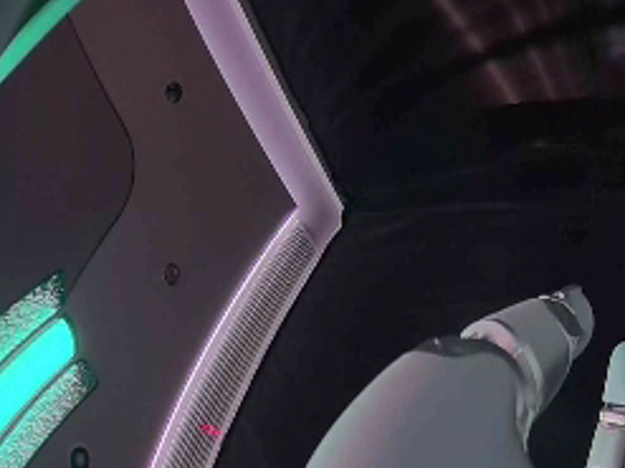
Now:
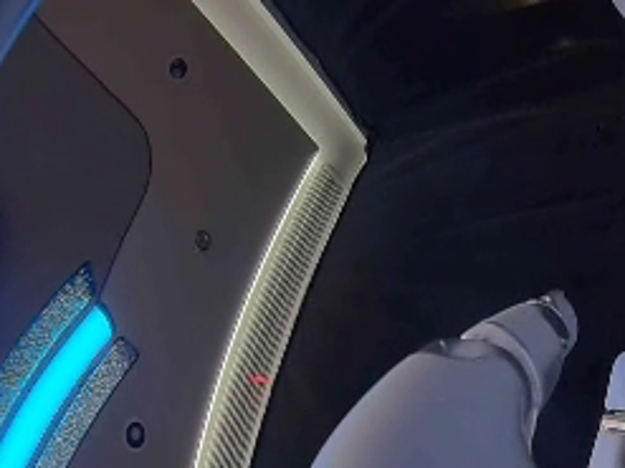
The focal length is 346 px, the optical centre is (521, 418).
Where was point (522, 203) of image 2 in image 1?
[485, 298]
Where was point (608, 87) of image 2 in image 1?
[578, 191]
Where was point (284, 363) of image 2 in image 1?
[238, 418]
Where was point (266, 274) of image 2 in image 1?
[230, 323]
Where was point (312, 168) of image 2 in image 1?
[288, 225]
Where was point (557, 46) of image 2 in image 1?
[534, 146]
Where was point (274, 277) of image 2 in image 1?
[237, 327]
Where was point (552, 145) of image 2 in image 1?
[520, 243]
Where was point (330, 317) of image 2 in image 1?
[287, 381]
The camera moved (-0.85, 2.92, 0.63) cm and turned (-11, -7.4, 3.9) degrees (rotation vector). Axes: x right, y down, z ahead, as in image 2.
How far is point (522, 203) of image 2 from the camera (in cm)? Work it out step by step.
Match in image 1: (485, 298)
Lens distortion: too large to triangulate
Depth ≈ 91.4 cm
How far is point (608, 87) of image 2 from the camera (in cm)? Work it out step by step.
Match in image 1: (578, 191)
Lens distortion: too large to triangulate
Depth ≈ 89.9 cm
